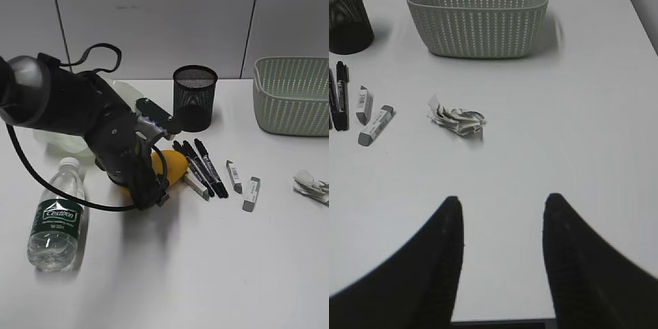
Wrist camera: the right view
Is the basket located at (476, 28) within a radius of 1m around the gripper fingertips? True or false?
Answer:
True.
